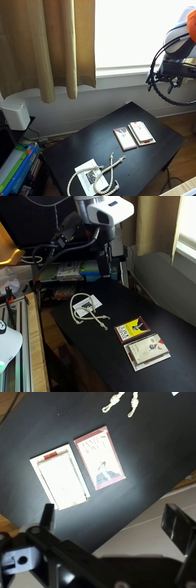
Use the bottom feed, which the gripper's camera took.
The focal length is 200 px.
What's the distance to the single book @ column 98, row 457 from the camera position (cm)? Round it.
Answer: I'd say 65 centimetres.
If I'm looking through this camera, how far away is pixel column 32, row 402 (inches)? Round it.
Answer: 22 inches.
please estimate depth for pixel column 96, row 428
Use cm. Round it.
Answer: Roughly 61 centimetres.
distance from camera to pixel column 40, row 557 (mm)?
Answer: Pixel column 40, row 557 sits about 113 millimetres away.
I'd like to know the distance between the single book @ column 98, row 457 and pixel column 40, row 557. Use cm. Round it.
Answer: Estimated: 55 centimetres.
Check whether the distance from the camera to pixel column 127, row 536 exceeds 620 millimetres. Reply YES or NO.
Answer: YES
